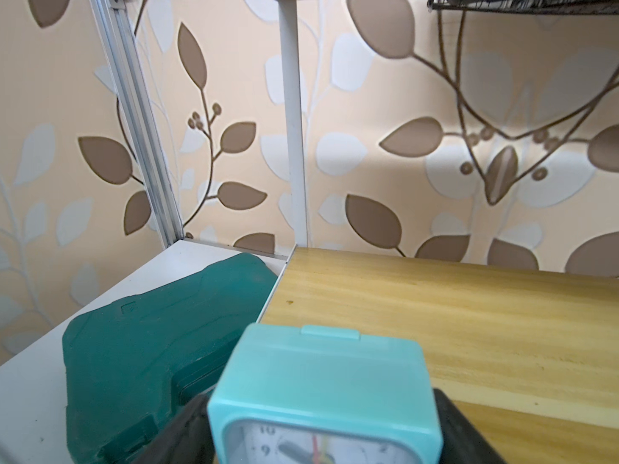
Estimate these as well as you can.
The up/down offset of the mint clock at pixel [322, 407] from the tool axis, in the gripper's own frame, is 1.0 in up.
